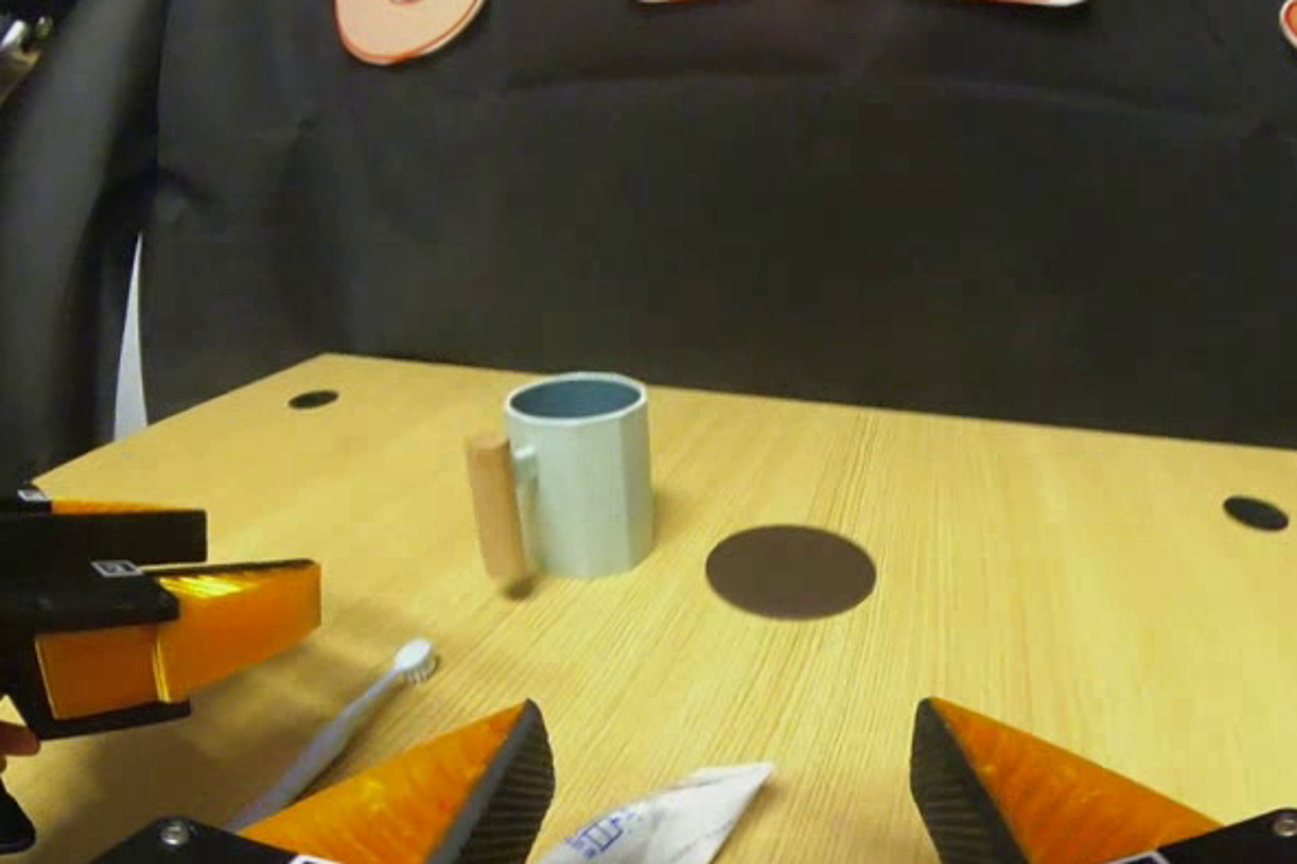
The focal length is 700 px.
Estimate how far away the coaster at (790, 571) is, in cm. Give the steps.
Actual size ≈ 9.1 cm
Opposite edges: (705, 573), (875, 573)
Size in the image = 875 - 705 = 170 px
Distance = focal length × actual size / size in the image = 700 × 9.1 / 170 = 37.5 cm
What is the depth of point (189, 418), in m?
0.59
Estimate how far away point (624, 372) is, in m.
0.66
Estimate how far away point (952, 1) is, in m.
0.40
